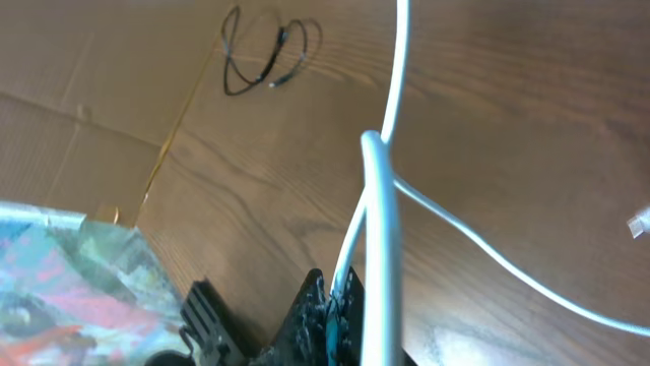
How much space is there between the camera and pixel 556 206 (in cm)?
27.2

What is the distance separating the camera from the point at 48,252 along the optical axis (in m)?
0.71

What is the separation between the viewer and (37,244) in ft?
2.28

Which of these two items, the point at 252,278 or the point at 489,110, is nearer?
the point at 489,110

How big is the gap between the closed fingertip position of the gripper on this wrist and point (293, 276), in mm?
353

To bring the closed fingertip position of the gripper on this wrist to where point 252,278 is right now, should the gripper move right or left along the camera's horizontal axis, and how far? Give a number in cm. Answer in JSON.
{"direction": "left", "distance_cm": 10.2}

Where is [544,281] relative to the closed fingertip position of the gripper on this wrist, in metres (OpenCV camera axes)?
(0.180, 0.046, 0.169)

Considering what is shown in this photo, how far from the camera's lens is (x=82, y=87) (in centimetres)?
64.5

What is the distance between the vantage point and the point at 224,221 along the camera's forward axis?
1.848 ft

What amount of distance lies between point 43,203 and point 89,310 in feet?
1.03

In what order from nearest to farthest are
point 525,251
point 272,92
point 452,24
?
1. point 525,251
2. point 452,24
3. point 272,92

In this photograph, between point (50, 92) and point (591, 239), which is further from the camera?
point (50, 92)

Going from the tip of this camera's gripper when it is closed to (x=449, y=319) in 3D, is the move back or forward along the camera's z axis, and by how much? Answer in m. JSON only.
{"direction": "forward", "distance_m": 0.206}

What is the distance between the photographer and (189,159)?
0.70m

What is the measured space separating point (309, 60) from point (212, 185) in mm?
287

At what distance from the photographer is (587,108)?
27.6 centimetres

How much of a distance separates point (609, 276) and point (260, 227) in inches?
15.81

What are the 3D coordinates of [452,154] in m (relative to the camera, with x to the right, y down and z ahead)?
(0.135, -0.028, 0.341)

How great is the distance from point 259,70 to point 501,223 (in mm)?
492

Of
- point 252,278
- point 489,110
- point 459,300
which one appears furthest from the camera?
point 252,278

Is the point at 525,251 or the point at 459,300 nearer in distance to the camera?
the point at 525,251

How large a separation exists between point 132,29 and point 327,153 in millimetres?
519

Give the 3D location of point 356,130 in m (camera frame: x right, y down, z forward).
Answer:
(0.045, -0.066, 0.430)

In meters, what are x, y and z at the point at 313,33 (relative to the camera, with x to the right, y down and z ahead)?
(-0.014, -0.245, 0.544)

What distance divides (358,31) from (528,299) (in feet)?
1.30

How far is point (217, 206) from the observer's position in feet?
1.93

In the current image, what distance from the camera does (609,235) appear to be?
24.6cm
